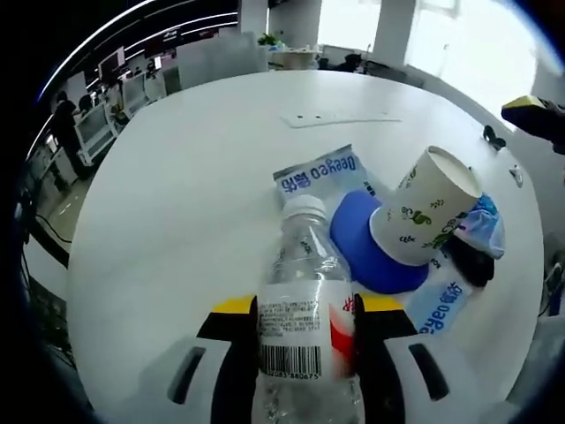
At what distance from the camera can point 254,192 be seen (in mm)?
191

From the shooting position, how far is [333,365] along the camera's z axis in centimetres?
6.7

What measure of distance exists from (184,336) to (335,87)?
0.653 metres

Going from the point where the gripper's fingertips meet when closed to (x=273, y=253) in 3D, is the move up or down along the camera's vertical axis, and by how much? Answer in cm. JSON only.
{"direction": "up", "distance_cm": 2.1}

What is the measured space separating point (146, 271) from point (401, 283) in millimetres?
229

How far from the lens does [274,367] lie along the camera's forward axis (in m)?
0.069

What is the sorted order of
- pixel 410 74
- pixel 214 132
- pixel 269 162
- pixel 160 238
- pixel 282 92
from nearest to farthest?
pixel 160 238 → pixel 269 162 → pixel 214 132 → pixel 282 92 → pixel 410 74

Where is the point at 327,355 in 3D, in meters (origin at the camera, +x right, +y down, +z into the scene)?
(0.012, 0.064, 0.069)

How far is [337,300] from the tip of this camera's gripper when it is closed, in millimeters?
47

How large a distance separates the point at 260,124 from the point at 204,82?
31.27 inches

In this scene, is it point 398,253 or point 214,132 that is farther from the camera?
point 214,132

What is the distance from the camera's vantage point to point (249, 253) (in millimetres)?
150

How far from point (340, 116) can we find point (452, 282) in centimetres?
33.4

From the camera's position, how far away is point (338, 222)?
161 mm

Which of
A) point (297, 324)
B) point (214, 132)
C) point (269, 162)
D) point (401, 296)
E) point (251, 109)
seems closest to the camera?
point (297, 324)

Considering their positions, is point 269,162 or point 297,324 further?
point 269,162

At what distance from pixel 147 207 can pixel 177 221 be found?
0.199ft

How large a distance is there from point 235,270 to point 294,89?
489mm

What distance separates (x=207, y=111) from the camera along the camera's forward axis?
0.330 metres

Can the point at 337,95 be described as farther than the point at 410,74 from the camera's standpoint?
No

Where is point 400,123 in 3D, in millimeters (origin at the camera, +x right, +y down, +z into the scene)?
(233, -220, 351)

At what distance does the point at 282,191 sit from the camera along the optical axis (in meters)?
0.179

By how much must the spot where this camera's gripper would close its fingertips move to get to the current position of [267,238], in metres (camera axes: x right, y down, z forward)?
(-0.026, -0.033, 0.036)

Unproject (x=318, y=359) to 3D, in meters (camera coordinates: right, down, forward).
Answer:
(0.008, 0.065, 0.067)

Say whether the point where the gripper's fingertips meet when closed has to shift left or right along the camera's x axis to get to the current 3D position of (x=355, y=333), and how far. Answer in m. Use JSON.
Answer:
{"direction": "right", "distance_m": 0.031}

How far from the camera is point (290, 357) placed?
0.226 feet

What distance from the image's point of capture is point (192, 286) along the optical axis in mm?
128
